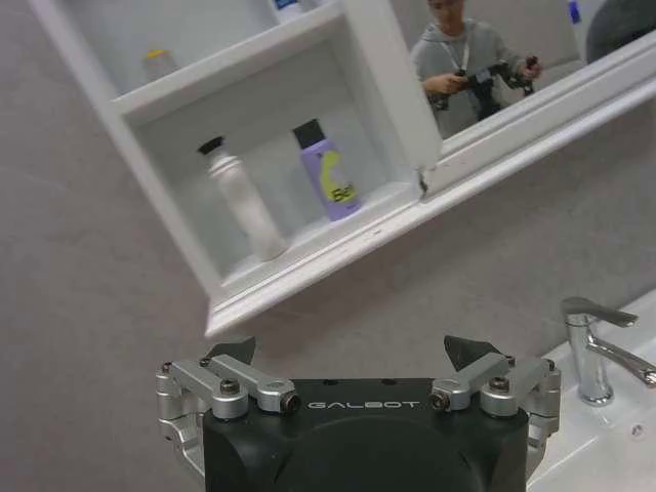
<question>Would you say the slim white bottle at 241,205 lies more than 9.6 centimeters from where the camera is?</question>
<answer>Yes</answer>
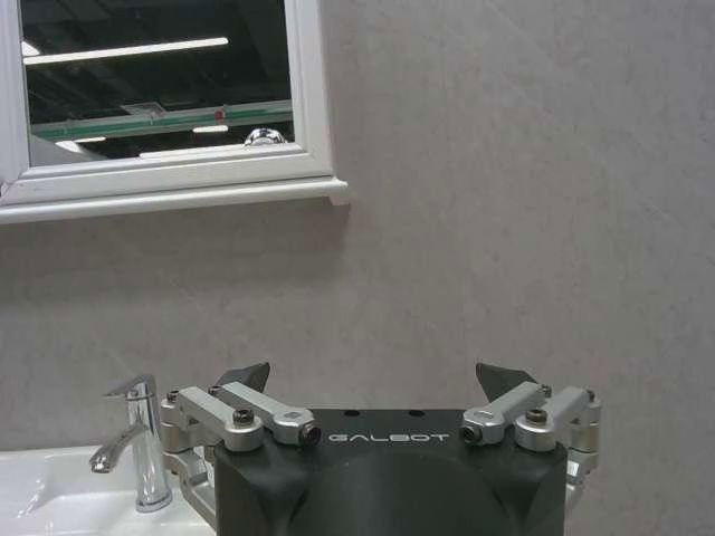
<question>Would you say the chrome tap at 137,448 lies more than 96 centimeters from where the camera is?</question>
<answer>No</answer>
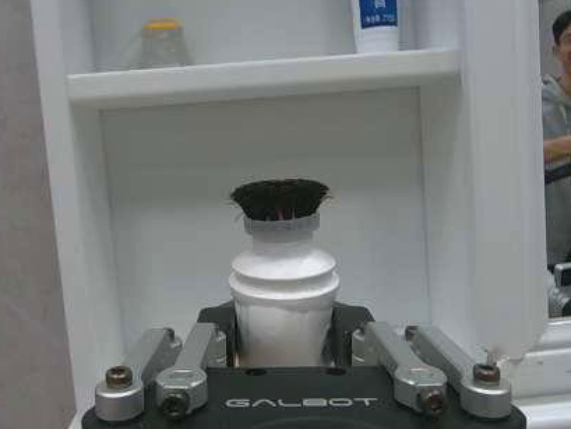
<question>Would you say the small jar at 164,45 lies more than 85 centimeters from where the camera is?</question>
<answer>No</answer>
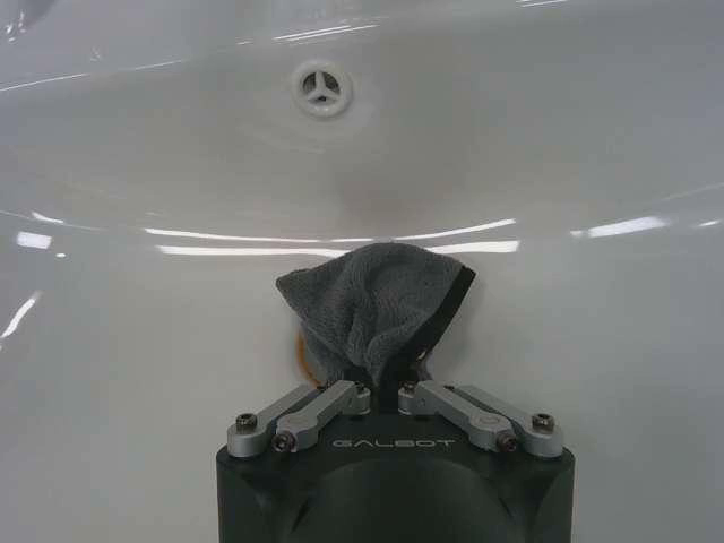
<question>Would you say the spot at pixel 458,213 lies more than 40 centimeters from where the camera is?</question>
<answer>No</answer>
